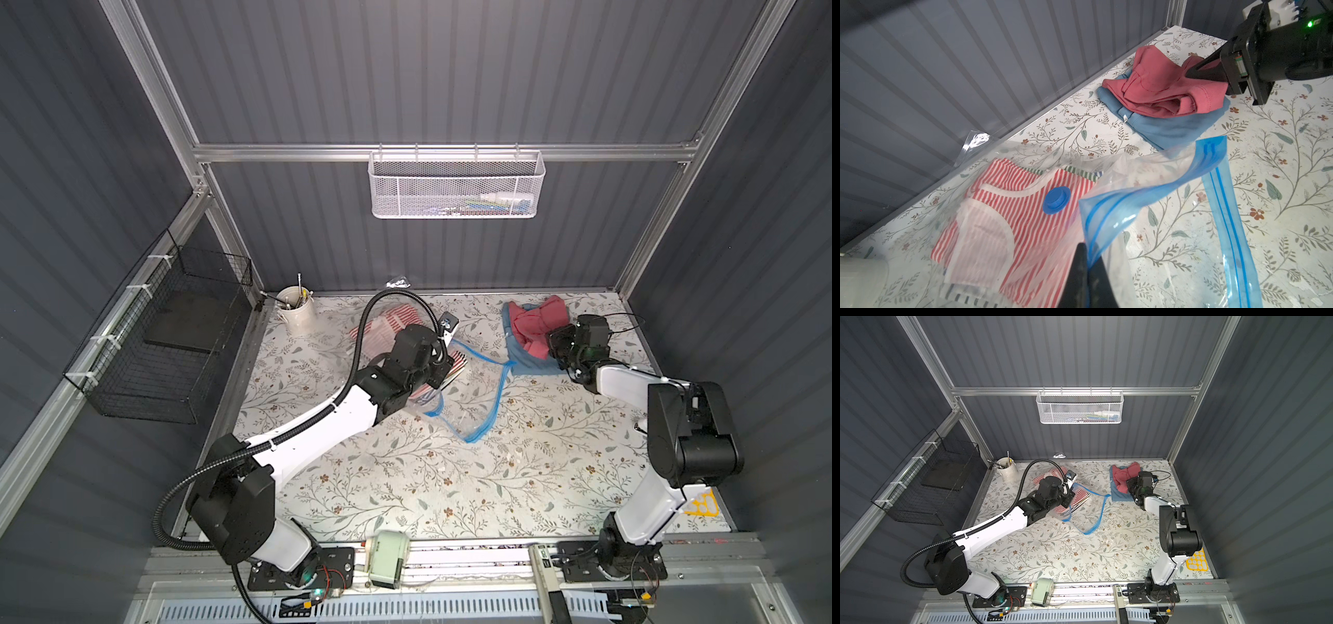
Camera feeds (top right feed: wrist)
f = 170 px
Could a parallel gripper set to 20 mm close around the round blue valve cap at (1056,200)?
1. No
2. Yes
1
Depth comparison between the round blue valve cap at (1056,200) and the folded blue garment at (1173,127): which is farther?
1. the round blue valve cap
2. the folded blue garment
2
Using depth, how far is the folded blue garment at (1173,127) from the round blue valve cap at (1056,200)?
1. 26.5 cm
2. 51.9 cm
1
